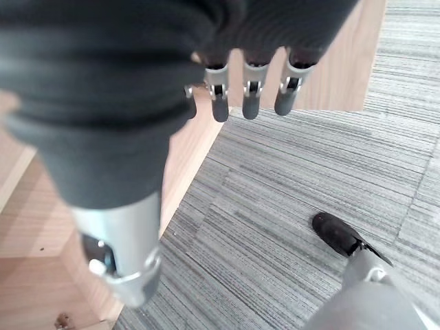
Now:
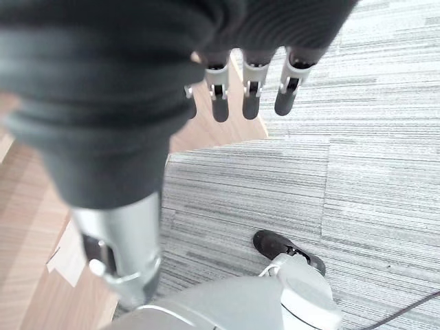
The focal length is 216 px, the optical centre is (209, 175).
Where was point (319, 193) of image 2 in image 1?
[408, 191]
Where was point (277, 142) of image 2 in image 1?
[368, 119]
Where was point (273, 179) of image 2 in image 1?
[352, 161]
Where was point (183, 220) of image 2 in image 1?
[235, 179]
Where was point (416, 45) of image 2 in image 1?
out of view
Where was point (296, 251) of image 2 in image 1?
[366, 247]
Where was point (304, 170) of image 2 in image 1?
[396, 160]
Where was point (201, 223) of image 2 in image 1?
[253, 189]
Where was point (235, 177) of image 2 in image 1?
[305, 149]
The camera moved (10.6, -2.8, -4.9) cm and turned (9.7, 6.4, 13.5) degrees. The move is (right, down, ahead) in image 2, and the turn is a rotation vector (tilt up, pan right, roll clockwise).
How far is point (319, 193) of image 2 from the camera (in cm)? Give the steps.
Match in image 1: (408, 191)
Lens distortion: small
With the camera's turn undone = (408, 191) rotated by (-9.7, -6.4, -13.5) degrees = (371, 184)
Shift in x = 371 - 319 = 52 px
Pixels from centre = 371 - 209 = 162 px
Depth = (focal length · move right - pixels from centre · move ahead) / shift = (216 · 10.6 - 162 · (-4.9)) / 52 = (2289.6 - (-793.8)) / 52 = 3083.4 / 52 = 59.3 cm
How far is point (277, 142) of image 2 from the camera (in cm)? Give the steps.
Match in image 1: (368, 119)
Lens distortion: small
With the camera's turn undone = (368, 119) rotated by (-9.7, -6.4, -13.5) degrees = (317, 130)
Shift in x = 317 - 277 = 40 px
Pixels from centre = 317 - 209 = 108 px
Depth = (focal length · move right - pixels from centre · move ahead) / shift = (216 · 10.6 - 108 · (-4.9)) / 40 = (2289.6 - (-529.2)) / 40 = 2818.8 / 40 = 70.5 cm
